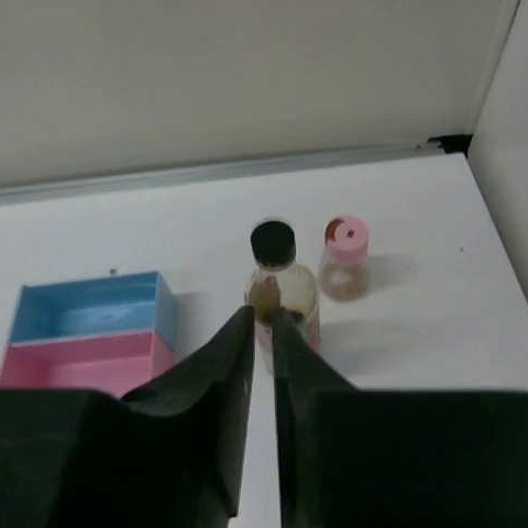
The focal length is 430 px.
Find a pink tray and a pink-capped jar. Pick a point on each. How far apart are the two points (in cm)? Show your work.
Pink tray: pixel (109, 363), depth: about 50.9 cm
Pink-capped jar: pixel (343, 275), depth: about 50.4 cm
Difference across the image: about 29.5 cm
Depth difference = 50.9 - 50.4 = 0.5 cm
Total distance = sqrt(difference across the image^2 + depth difference^2) = sqrt(29.5^2 + 0.5^2) = 29.5 cm
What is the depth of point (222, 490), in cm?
9.3
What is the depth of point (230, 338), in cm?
11.1
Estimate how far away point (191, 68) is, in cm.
55.5
